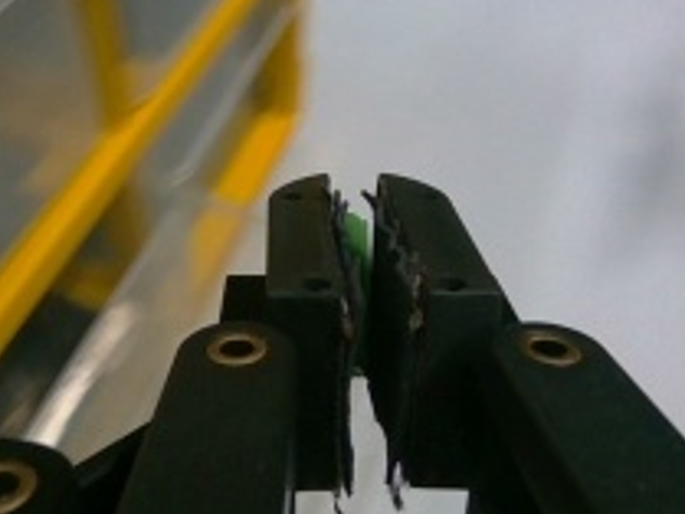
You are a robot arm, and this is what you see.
I want to know how far pixel (x=283, y=473) is from the camera.
A: 3.3 cm
B: 5.8 cm
Answer: B
Camera-to-yellow organizer near (x=86, y=168) range?
A: 18.7 cm
B: 10.7 cm
C: 32.9 cm
D: 57.8 cm
Answer: A
Who's farther from the camera here, pixel (x=637, y=37) or pixel (x=440, y=374)?
A: pixel (x=440, y=374)
B: pixel (x=637, y=37)
Answer: B
Out of pixel (x=99, y=194) and pixel (x=27, y=171), which is closer in?
A: pixel (x=99, y=194)
B: pixel (x=27, y=171)
Answer: B
